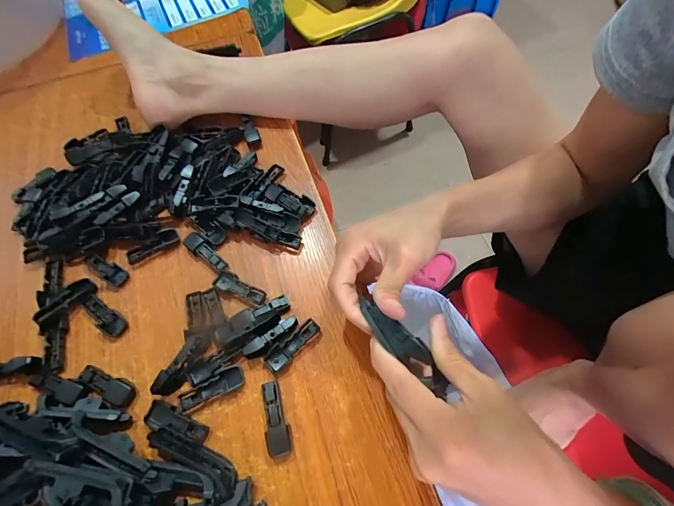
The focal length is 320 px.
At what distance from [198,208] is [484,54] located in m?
0.335

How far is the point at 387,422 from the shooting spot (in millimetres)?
239

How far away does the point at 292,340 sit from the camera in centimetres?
26.5

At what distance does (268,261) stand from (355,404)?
5.83 inches

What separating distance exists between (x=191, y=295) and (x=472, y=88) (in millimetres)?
349

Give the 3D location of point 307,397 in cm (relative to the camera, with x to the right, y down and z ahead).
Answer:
(-2.3, 11.4, 25.1)

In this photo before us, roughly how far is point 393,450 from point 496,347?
29.7 centimetres

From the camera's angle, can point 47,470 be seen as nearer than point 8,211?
Yes

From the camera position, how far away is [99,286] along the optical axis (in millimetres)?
303

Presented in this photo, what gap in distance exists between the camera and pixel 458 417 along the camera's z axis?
168 millimetres

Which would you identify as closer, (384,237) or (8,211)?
(384,237)

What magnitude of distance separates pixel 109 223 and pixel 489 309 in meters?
0.485

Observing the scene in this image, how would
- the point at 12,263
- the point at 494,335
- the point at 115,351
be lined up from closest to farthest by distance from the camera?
the point at 115,351 → the point at 12,263 → the point at 494,335

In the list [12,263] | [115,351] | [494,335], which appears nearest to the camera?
[115,351]

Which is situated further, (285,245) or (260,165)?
(260,165)

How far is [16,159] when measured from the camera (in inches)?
14.96

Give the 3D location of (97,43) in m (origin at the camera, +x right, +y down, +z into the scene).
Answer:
(-0.364, -0.319, 0.482)

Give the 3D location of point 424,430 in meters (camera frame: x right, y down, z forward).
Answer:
(0.046, 0.094, 0.167)

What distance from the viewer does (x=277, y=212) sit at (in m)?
0.315

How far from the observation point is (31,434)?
218 millimetres

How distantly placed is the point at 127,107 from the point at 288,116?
218 mm

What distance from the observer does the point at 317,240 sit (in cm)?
31.3

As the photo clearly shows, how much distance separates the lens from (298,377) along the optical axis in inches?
10.11
